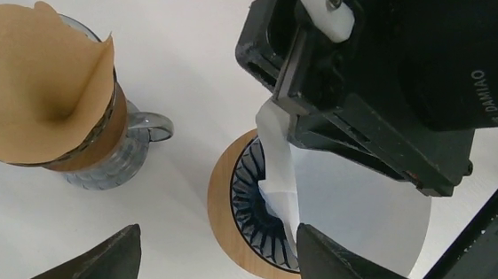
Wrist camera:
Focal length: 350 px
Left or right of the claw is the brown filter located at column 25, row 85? Going by the photo, left.
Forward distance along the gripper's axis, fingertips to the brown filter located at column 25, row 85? Looks like 144 mm.
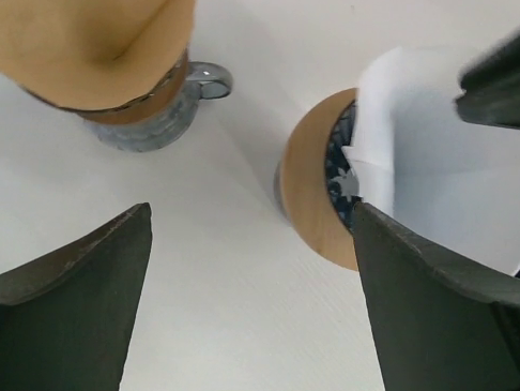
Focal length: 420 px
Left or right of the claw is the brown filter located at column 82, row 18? Going by the photo, left.
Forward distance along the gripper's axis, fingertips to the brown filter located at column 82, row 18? Looks like 155 mm.
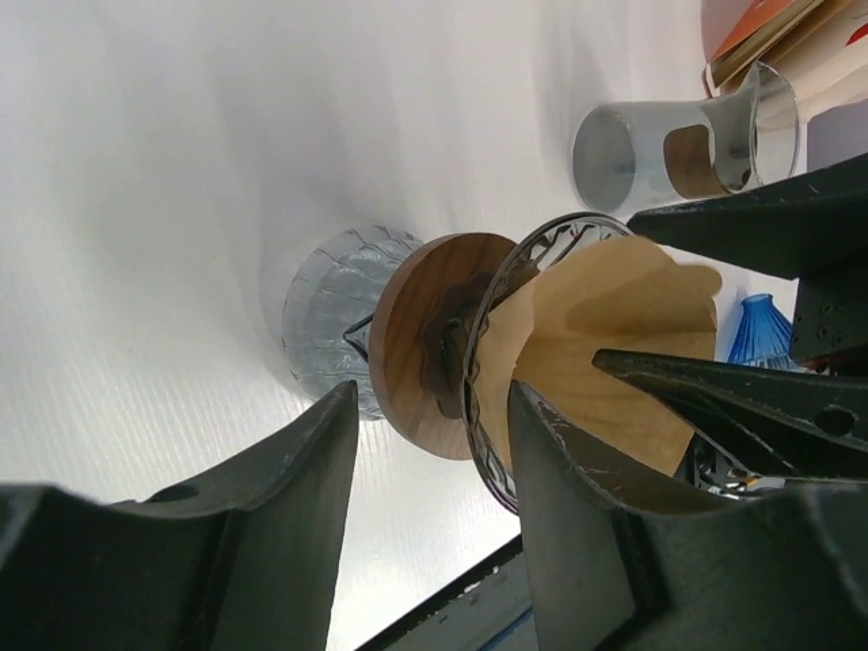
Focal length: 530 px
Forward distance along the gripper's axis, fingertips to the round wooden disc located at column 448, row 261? Looks like 69 mm.
